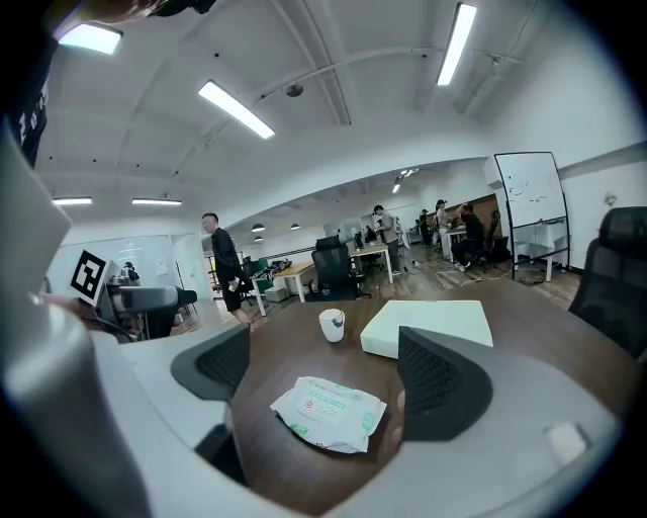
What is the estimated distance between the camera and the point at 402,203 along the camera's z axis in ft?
16.384

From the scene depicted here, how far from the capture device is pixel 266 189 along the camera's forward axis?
3.424 meters

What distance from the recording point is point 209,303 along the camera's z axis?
416.1cm

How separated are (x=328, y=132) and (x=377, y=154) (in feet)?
3.913

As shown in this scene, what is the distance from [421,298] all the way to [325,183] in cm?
295.3

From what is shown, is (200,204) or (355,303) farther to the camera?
(200,204)

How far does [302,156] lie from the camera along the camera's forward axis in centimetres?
304.6

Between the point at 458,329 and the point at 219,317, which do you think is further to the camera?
the point at 219,317

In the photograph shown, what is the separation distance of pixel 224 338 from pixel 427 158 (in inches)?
138.00

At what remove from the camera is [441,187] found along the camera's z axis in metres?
3.787

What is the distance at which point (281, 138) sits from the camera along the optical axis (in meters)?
2.904

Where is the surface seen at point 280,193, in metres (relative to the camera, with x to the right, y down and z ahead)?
(-1.004, -1.382, 3.327)

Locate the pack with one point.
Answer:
(330, 414)

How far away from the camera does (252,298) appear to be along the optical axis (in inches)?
148.45

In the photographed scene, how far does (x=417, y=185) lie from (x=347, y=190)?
8.531ft

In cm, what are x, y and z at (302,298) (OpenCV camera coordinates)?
(-32.5, 70.4, 227.7)

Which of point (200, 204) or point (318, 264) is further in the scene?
point (200, 204)

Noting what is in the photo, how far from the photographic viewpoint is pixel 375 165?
2.637 meters
